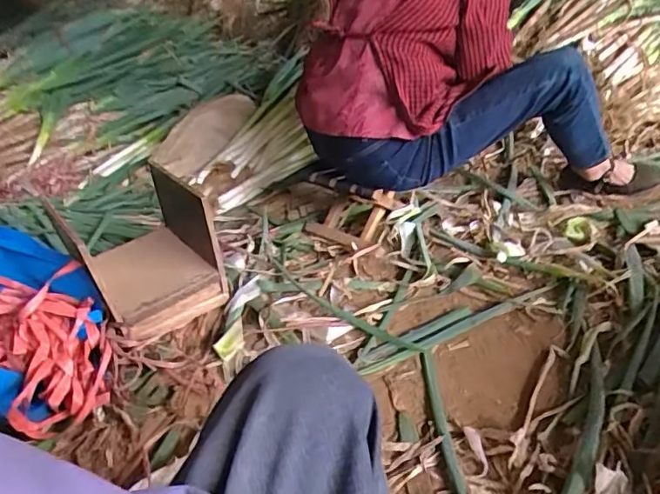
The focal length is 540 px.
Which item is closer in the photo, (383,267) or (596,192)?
(383,267)

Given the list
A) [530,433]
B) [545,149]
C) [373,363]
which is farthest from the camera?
[545,149]

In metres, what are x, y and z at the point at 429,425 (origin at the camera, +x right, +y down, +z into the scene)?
(0.161, 0.288, 0.875)

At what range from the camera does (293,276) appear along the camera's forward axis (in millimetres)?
1231

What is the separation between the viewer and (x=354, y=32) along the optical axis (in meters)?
1.13

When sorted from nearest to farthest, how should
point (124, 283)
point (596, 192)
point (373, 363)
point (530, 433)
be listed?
point (530, 433) < point (373, 363) < point (124, 283) < point (596, 192)

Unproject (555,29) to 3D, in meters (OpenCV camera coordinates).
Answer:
(0.738, -0.716, 1.781)

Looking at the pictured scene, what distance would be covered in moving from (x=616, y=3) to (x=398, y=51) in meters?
1.15

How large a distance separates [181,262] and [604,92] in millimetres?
1366

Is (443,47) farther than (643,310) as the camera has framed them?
Yes

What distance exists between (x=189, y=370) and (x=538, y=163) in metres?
1.13

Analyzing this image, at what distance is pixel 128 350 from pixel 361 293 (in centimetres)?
48.7

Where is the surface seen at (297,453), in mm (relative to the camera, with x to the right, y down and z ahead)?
(-21, 136, 357)

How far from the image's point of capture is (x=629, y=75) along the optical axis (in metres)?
1.74

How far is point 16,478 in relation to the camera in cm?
22.2

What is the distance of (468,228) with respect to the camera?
1335 millimetres

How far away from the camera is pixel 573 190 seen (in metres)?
1.41

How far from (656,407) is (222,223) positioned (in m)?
1.07

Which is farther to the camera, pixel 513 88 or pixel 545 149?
pixel 545 149

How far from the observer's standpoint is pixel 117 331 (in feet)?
3.38

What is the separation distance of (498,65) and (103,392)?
40.28 inches

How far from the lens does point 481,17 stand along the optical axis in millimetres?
1108

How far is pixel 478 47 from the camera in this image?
1143mm
